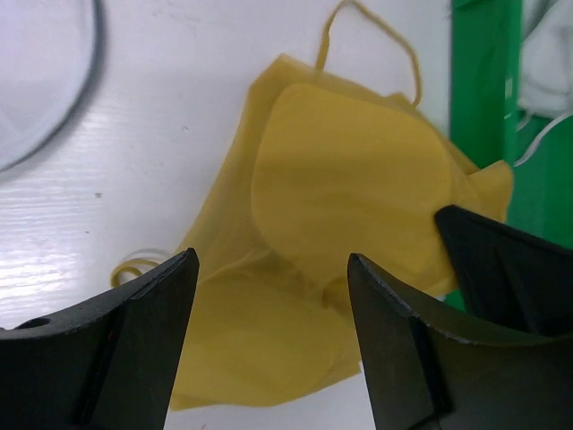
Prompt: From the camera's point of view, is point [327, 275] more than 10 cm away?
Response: yes

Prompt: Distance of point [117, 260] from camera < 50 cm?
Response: yes

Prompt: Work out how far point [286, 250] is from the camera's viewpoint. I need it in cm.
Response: 20.7

